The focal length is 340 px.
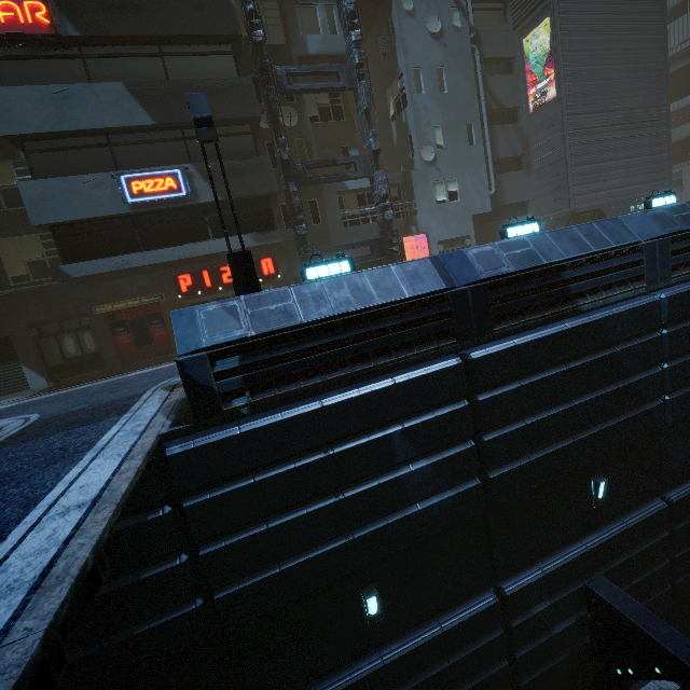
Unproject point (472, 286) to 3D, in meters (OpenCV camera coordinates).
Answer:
(2.79, -1.28, 7.54)

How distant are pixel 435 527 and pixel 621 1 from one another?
32.1 meters

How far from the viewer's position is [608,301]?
8.84 metres

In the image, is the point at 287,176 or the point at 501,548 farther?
the point at 287,176

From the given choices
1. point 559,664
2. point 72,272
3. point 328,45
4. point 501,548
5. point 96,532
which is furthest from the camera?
point 328,45

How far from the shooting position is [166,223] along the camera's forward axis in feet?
45.8

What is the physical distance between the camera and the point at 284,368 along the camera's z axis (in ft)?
21.2

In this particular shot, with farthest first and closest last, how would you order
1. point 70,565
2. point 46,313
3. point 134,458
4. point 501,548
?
point 46,313 > point 501,548 > point 134,458 > point 70,565

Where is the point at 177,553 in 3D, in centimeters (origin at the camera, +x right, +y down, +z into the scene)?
(-290, 361, 598)

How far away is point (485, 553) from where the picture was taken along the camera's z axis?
824 cm

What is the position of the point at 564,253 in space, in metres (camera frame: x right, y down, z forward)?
(5.37, -2.23, 8.44)

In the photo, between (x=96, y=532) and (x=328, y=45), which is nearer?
(x=96, y=532)

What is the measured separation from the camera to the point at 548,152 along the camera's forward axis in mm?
22266

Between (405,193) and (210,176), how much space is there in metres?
15.3

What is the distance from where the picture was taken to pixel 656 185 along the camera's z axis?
77.9 ft

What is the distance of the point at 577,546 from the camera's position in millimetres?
9141

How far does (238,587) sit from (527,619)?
24.1ft

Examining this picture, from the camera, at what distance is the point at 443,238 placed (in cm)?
2084

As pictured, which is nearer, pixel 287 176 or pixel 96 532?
pixel 96 532

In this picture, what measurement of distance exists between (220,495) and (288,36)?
20.9 metres

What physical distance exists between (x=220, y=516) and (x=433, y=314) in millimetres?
5746

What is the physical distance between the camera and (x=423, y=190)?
20078 mm

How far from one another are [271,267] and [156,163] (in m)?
6.34
